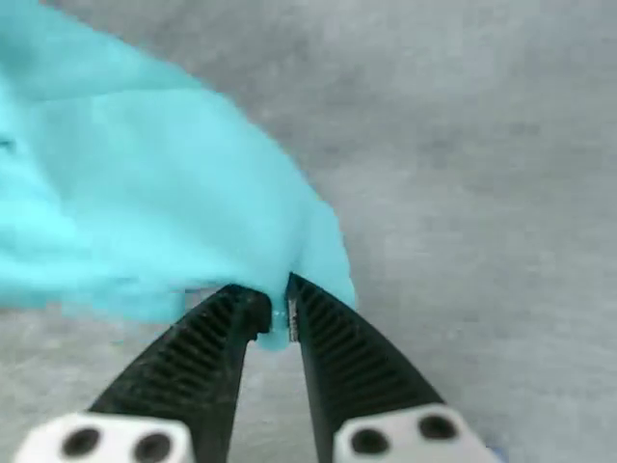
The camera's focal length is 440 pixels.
Am I right that the point at [479, 121] is closer to the camera than the point at [570, 439], or not?
[A] Yes
[B] No
A
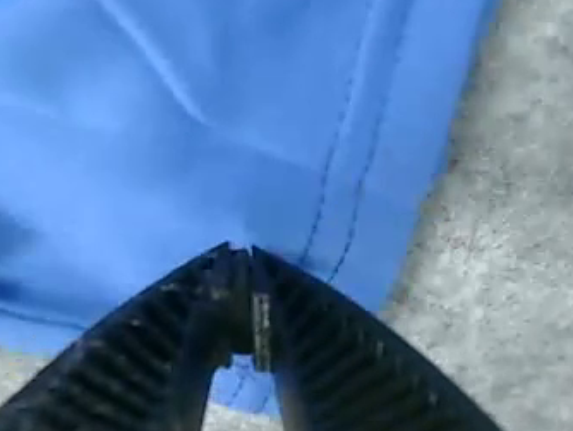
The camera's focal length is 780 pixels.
Am I right that the point at [414, 419] is closer to the camera than the point at [477, 272], or not?
[A] No
[B] Yes
B
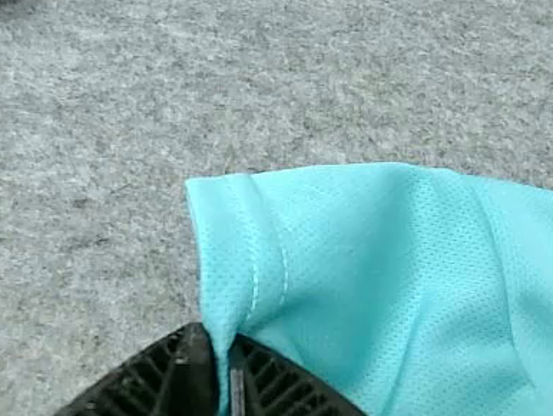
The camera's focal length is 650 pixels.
Am I right that the point at [168, 190] is closer to the camera than the point at [305, 9], or not?
[A] Yes
[B] No
A
